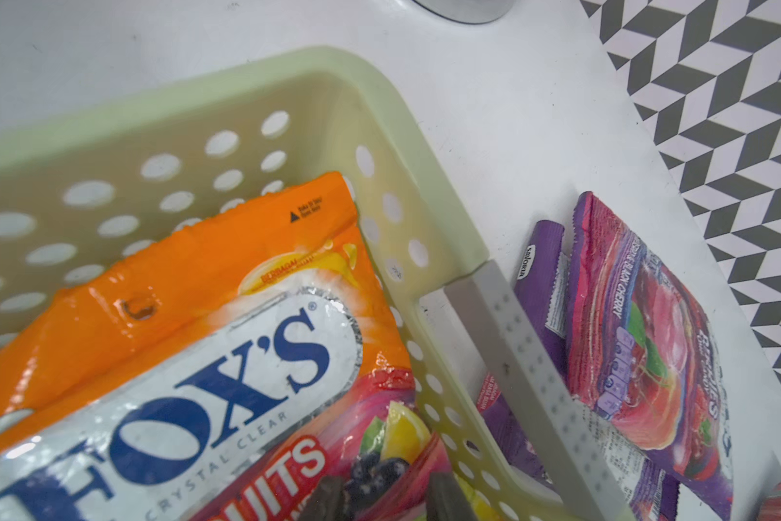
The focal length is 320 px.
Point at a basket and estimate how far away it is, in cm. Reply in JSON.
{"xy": [8, 216], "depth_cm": 6.9}
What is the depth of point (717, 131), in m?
0.27
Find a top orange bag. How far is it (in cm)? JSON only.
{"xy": [189, 350], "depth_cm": 9.4}
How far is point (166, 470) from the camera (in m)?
0.09
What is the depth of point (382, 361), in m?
0.11
